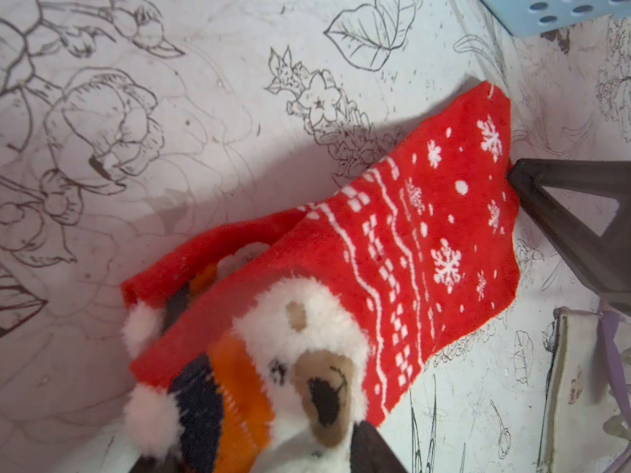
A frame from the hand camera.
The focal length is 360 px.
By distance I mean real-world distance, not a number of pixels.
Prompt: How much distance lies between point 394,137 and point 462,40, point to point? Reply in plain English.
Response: The actual distance between point 394,137 and point 462,40 is close to 8.2 cm.

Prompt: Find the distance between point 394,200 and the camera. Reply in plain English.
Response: The camera is separated from point 394,200 by 13.7 cm.

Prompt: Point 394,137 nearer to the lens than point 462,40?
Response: Yes.

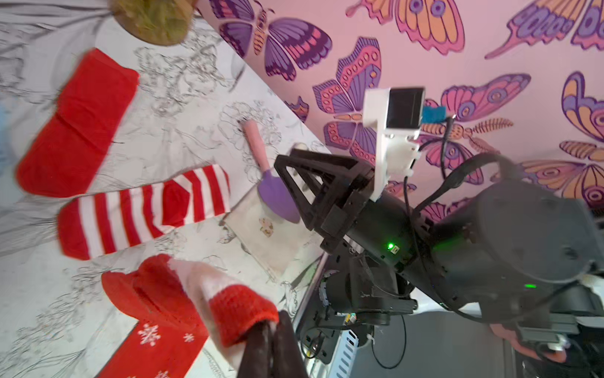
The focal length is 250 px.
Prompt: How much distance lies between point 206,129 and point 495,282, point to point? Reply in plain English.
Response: The actual distance between point 206,129 and point 495,282 is close to 43.0 cm.

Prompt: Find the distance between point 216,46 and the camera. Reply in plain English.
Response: The camera is separated from point 216,46 by 52.7 cm.

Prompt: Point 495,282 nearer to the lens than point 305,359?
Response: Yes.

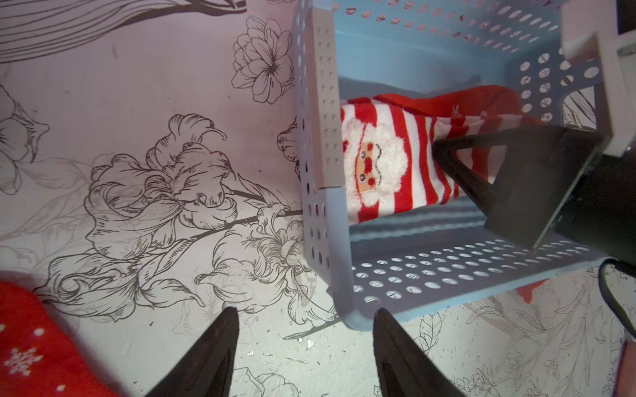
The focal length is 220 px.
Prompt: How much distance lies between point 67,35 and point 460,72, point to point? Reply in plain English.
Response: The actual distance between point 67,35 and point 460,72 is close to 33.5 cm.

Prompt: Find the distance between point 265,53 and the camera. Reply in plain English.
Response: The camera is separated from point 265,53 by 17.8 cm.

